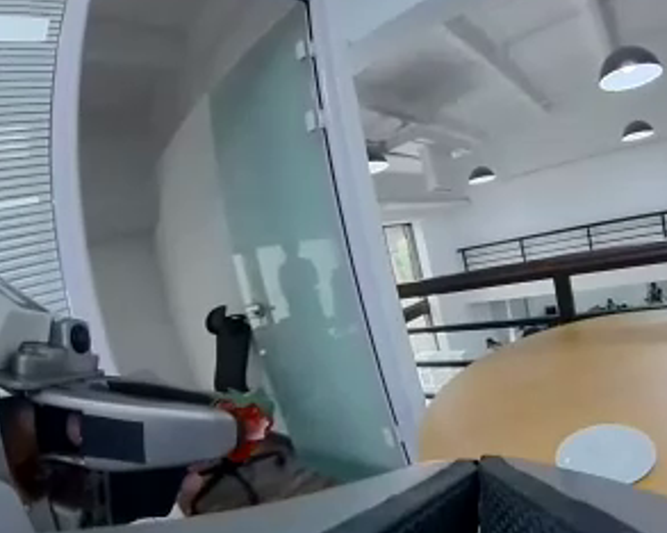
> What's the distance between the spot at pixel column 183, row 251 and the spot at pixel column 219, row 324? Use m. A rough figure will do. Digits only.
0.9
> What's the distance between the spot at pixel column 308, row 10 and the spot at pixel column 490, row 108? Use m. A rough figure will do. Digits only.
5.2
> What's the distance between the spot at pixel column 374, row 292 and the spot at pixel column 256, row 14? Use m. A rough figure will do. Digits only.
1.6
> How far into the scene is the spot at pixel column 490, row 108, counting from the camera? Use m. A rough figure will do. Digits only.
5.5
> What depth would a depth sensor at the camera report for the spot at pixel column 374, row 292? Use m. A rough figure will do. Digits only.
1.5
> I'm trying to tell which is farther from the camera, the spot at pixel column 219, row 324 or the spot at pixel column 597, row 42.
spot at pixel column 597, row 42
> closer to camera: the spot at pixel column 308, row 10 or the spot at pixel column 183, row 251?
spot at pixel column 308, row 10
